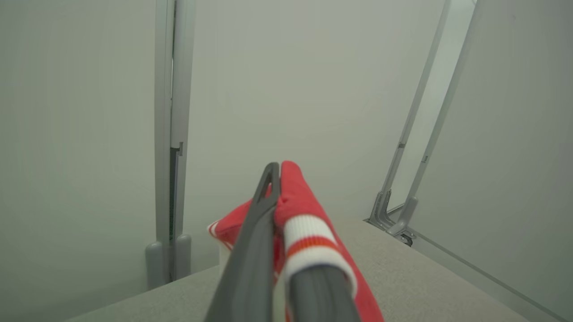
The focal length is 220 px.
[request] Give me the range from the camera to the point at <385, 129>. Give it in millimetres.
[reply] 945 millimetres
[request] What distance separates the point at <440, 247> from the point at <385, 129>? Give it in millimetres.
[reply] 559 millimetres
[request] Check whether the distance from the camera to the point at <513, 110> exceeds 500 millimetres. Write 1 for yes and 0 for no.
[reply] 1
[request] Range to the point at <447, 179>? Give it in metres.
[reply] 0.878 metres
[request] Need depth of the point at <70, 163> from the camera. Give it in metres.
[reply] 0.385 metres
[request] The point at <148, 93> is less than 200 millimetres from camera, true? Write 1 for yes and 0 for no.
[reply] 0
